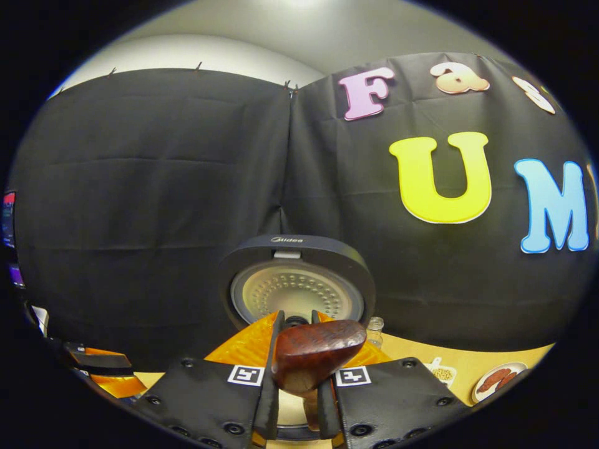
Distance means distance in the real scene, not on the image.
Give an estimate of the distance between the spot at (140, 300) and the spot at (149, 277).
The spot at (140, 300) and the spot at (149, 277) sit about 151 millimetres from each other.
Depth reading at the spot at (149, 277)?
Relative to the camera, the spot at (149, 277) sits at a depth of 693 millimetres.
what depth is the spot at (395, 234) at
Measured from the camera, the spot at (395, 234) is 576 millimetres away.
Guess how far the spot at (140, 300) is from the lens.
Measured from the camera, the spot at (140, 300) is 643 millimetres away.
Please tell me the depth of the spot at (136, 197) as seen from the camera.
Seen from the camera, the spot at (136, 197) lies at a depth of 652 millimetres.
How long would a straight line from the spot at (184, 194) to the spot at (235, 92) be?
The straight-line distance between the spot at (184, 194) and the spot at (235, 92) is 720 millimetres.
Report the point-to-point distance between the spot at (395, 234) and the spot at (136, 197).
The segment joining the spot at (395, 234) and the spot at (136, 197) has a length of 1031 millimetres.
